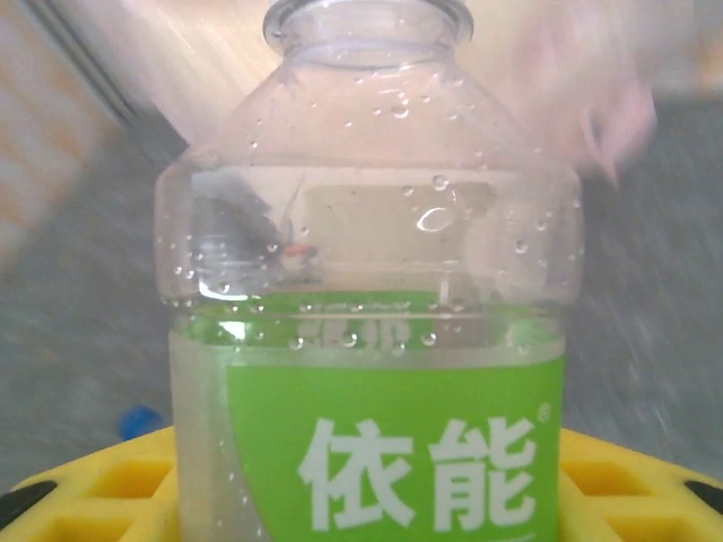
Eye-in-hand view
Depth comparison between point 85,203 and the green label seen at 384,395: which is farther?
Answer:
point 85,203
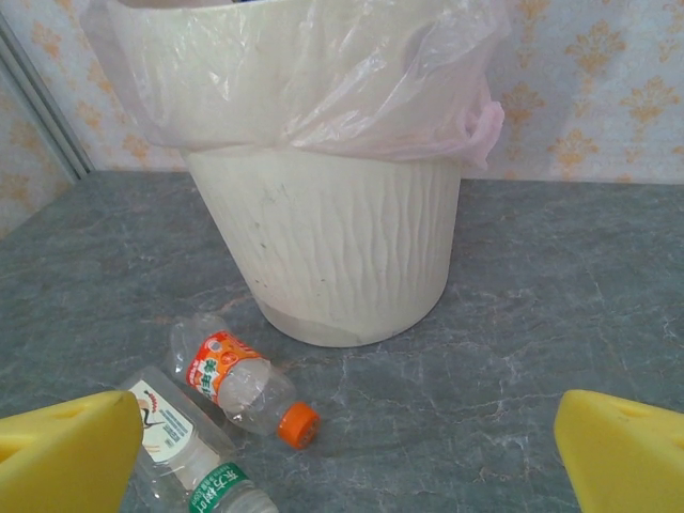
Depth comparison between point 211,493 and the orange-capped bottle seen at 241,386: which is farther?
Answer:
orange-capped bottle seen at 241,386
